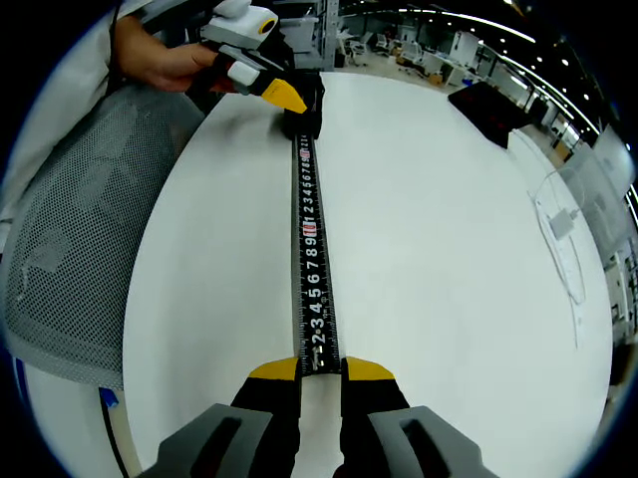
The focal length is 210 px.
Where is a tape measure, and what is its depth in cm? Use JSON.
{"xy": [315, 323], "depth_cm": 13.0}
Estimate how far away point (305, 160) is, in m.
0.20
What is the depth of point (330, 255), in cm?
16.1
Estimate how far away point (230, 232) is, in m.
0.17
